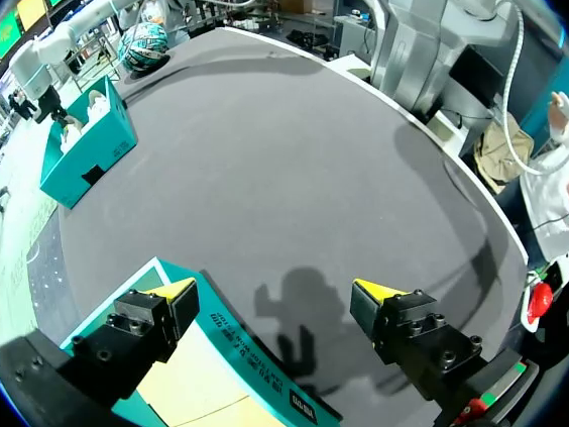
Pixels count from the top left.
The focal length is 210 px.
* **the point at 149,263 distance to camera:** 8 in
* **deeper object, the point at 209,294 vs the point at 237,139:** The point at 237,139
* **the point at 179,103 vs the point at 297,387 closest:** The point at 297,387
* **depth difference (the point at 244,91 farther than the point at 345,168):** 4 in
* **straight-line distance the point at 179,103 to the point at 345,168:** 20 in
